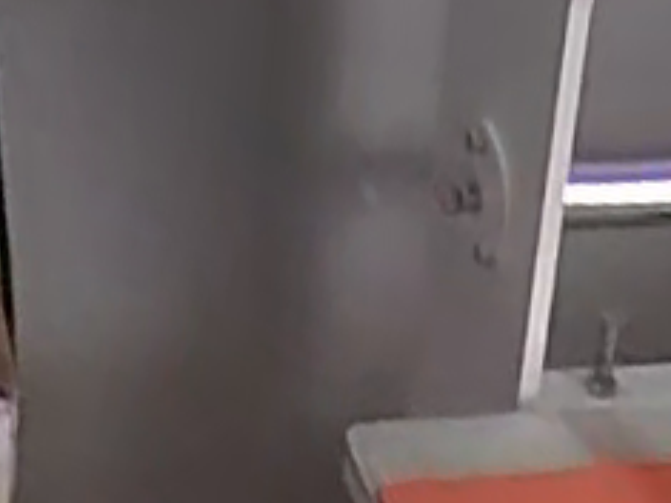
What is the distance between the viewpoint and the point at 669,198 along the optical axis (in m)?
0.954

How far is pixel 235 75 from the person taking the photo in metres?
1.048

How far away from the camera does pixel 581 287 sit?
1.009 m

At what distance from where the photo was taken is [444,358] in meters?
1.098

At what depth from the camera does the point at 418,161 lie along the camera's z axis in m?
1.072

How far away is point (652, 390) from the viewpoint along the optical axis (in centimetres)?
115.3

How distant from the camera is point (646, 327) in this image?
1070 mm

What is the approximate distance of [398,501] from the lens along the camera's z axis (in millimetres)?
738

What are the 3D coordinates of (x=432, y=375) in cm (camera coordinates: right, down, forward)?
(6.0, 7.7, 110.9)

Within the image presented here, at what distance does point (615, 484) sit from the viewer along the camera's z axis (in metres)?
0.764

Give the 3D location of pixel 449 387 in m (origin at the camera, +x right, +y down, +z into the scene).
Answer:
(0.070, 0.084, 1.113)

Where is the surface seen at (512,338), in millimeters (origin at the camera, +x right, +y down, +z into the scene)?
(105, 52, 1068)
